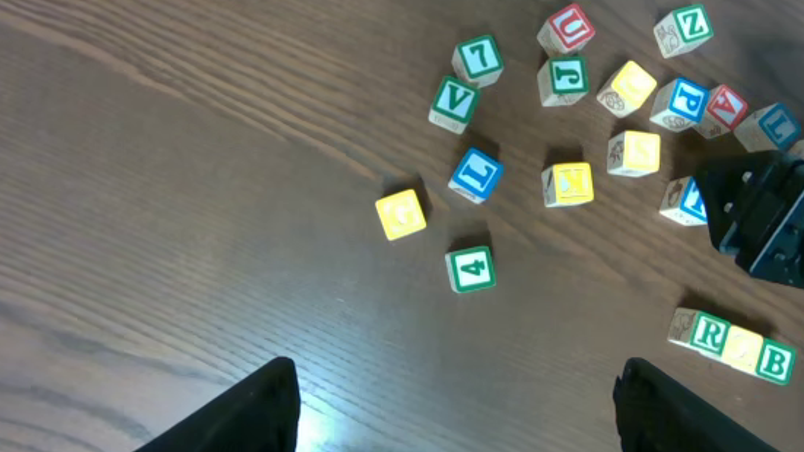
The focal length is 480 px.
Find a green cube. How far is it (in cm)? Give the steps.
Location: (472, 274)
Edge pixels: (448, 274), (492, 265)
Size in the image = √((492 - 448)² + (274 - 265)²) = 45 px
Physical size ≈ 3.3 cm
Distance from the camera = focal length · physical size / size in the image = 480 · 3.3 / 45 = 35.2 cm
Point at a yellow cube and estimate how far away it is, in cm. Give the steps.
Location: (397, 207)
Edge pixels: (394, 194), (407, 234)
Size in the image = √((407 - 394)² + (234 - 194)²) = 42 px
Physical size ≈ 3.1 cm
Distance from the camera = focal length · physical size / size in the image = 480 · 3.1 / 42 = 35.4 cm
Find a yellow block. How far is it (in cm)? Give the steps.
Location: (744, 341)
Edge pixels: (736, 367), (748, 331)
Size in the image = √((748 - 736)² + (367 - 331)²) = 38 px
Physical size ≈ 3.0 cm
Distance from the camera = focal length · physical size / size in the image = 480 · 3.0 / 38 = 37.9 cm
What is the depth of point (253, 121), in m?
0.37
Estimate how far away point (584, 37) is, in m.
0.38
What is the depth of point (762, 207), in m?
0.26
